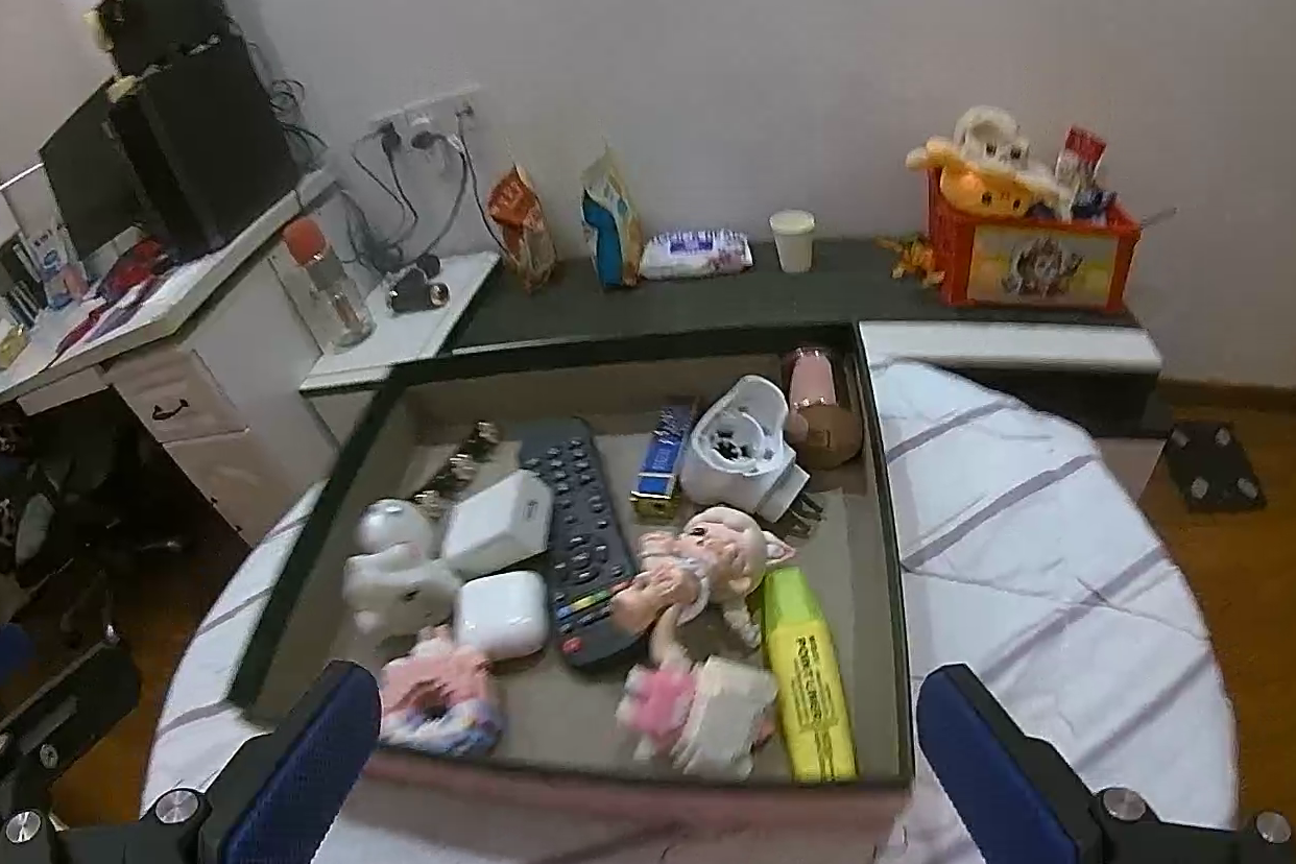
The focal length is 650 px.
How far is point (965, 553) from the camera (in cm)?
27.2
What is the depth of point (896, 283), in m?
0.95
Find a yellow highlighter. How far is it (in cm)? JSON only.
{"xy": [792, 622], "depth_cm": 25.2}
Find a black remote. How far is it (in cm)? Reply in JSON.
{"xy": [590, 566], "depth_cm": 29.5}
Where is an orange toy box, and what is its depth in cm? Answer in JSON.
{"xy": [1064, 264], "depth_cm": 78.4}
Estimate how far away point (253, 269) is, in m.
0.93
